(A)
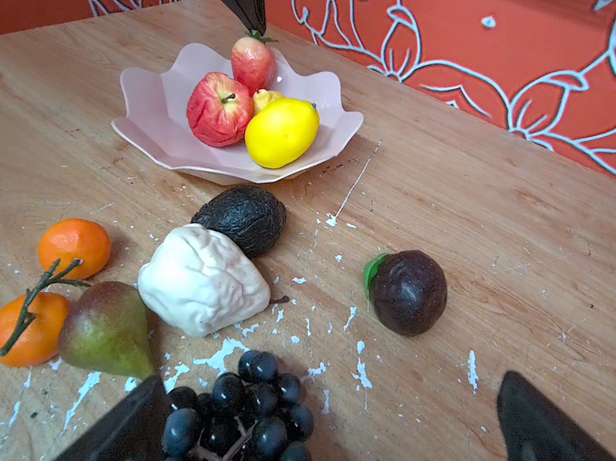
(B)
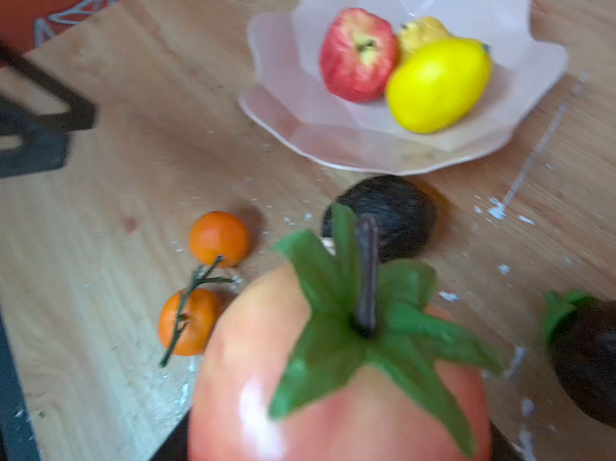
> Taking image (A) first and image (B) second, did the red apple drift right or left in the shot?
right
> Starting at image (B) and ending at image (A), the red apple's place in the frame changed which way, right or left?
left
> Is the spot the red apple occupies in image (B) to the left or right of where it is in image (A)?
right
